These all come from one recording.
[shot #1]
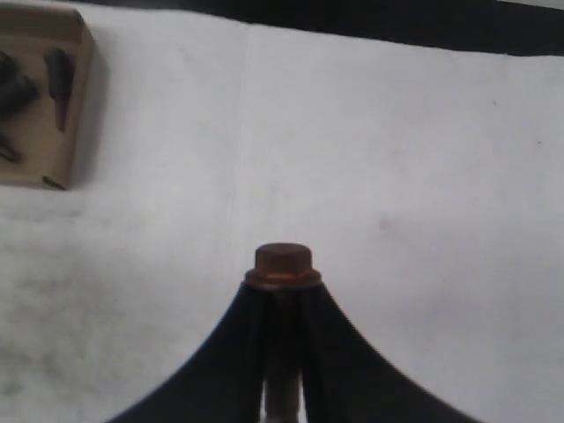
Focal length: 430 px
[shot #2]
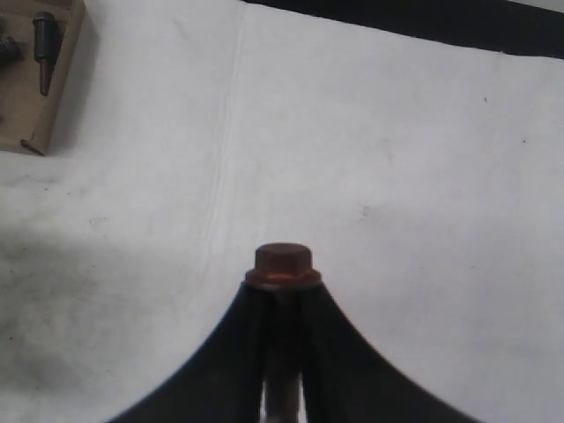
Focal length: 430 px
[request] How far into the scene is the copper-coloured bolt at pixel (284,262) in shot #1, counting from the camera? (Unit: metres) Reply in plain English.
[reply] It's 0.106 m away.
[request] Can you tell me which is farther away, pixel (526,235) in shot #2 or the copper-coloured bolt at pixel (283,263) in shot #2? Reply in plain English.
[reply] The more distant is pixel (526,235) in shot #2.
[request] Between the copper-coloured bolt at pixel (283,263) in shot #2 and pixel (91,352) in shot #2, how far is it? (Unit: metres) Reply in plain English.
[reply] About 0.308 m, straight-line.
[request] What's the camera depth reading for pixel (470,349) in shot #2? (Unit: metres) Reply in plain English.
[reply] Roughly 0.387 m from the viewpoint.
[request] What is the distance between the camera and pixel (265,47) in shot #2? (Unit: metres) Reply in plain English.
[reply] Pixel (265,47) in shot #2 sits about 0.422 m away.
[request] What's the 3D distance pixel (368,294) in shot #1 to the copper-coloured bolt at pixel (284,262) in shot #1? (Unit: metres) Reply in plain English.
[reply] Straight line: 0.299 m.
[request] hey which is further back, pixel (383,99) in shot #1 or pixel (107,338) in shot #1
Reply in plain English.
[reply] The farther one is pixel (383,99) in shot #1.
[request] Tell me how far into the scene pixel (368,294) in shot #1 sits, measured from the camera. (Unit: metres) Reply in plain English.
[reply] Close to 0.385 m.
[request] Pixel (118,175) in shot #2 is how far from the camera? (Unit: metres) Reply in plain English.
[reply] Roughly 0.380 m.
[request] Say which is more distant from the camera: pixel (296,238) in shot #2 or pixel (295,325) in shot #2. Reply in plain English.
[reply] Pixel (296,238) in shot #2, it's more distant.
